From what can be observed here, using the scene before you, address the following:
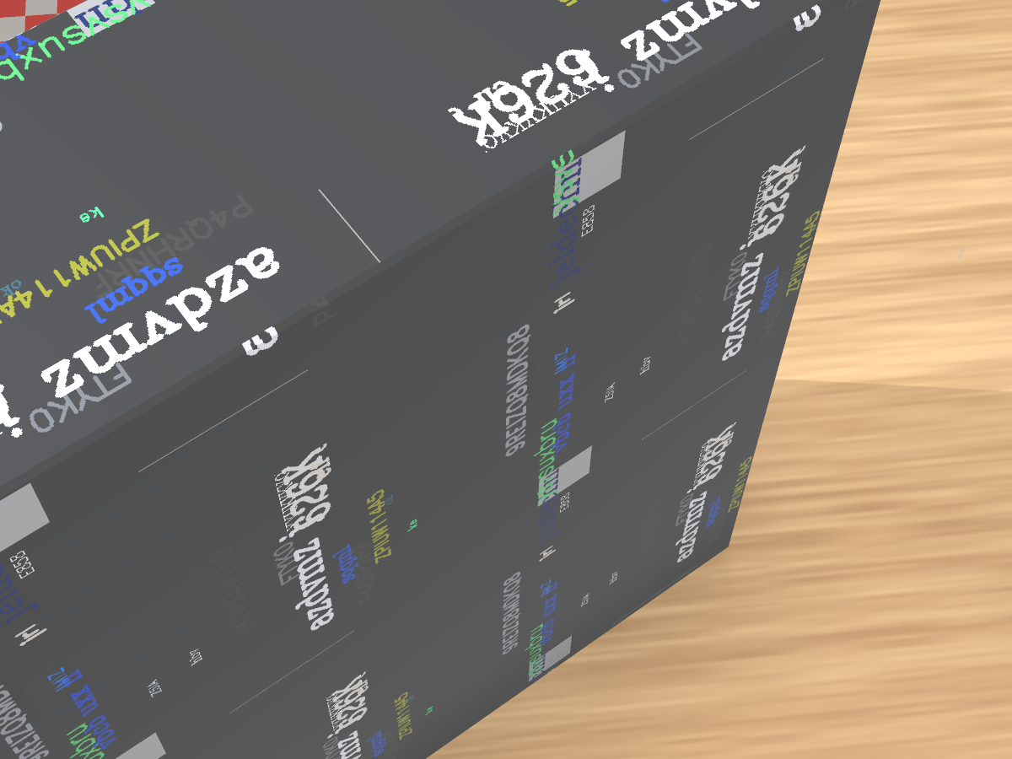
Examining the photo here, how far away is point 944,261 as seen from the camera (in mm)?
444

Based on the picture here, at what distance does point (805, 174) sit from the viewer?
0.27m

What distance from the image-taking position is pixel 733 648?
39.1cm

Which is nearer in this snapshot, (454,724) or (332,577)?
(332,577)

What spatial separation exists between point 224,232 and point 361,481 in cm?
5.2

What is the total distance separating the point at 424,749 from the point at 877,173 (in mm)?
195

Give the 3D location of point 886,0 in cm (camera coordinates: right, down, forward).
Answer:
(10.6, -10.5, 48.8)

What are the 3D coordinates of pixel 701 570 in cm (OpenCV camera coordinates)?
(4.5, 4.4, 40.0)

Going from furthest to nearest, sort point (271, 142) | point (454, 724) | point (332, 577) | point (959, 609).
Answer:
point (959, 609), point (454, 724), point (332, 577), point (271, 142)

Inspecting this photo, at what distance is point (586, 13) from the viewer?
0.23 m

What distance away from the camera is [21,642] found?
0.23m

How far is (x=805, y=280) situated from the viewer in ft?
1.45

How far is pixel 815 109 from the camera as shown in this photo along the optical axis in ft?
0.85

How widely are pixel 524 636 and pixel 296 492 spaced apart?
0.402ft

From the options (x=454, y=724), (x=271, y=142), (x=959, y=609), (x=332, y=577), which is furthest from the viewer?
(x=959, y=609)

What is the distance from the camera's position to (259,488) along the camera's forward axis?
0.24 m

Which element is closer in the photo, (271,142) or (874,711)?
(271,142)

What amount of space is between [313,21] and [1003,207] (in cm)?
26.7

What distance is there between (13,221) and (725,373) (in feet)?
0.47

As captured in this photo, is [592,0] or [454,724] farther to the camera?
[454,724]

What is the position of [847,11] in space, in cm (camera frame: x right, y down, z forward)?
(4.7, -5.1, 24.1)

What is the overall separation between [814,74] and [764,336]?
7.5 cm

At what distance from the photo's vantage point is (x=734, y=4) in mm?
236
